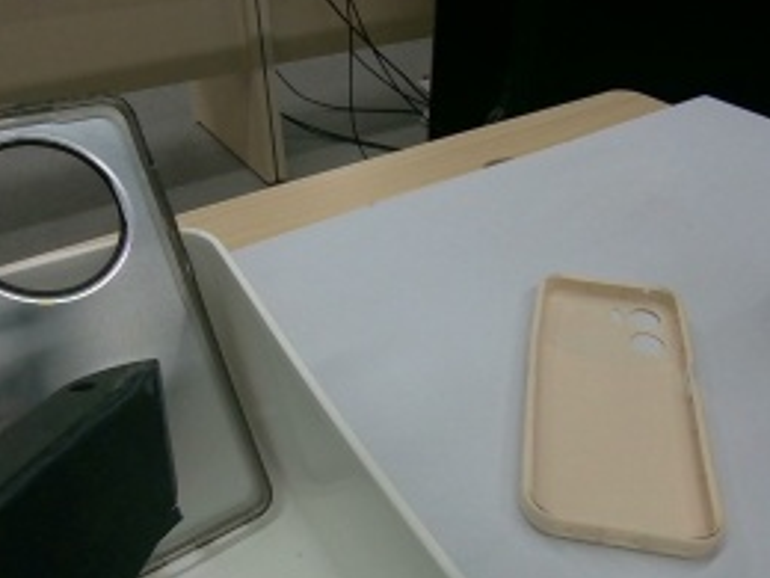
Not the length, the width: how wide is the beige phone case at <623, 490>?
3.2 inches
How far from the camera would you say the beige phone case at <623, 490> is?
10.9 inches
